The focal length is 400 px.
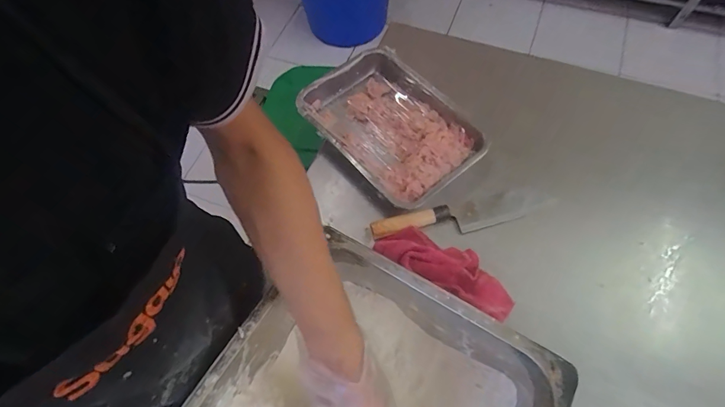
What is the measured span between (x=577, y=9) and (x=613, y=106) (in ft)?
6.474

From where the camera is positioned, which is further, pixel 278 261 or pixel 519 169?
pixel 519 169

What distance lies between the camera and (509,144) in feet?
2.794

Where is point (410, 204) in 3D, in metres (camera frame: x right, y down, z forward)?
(0.074, 0.002, 0.625)

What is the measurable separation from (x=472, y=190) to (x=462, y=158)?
59 millimetres

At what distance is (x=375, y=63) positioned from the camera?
77.5 cm

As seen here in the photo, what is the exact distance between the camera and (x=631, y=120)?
78.6 cm

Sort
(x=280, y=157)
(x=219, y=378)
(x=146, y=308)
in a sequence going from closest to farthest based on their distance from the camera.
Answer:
1. (x=146, y=308)
2. (x=280, y=157)
3. (x=219, y=378)

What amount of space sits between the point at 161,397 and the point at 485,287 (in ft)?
1.394

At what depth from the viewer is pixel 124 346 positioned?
0.921ft

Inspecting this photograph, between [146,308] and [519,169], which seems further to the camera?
[519,169]

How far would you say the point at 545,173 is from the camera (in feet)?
2.768

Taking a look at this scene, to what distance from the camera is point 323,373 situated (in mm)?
397

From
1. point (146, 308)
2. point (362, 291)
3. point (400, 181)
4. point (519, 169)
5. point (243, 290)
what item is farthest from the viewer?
point (519, 169)

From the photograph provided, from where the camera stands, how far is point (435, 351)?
0.547 meters

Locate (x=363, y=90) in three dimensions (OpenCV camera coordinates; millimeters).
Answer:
(2, -219, 775)

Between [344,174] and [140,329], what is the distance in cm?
46.8

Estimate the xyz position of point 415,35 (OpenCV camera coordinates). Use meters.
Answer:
(0.113, -0.359, 0.852)

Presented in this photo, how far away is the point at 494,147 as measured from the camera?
2.827 feet

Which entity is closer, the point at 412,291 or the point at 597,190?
the point at 412,291

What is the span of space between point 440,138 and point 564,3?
224.3 cm

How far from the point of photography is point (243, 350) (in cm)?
44.4

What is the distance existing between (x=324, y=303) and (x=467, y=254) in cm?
27.8
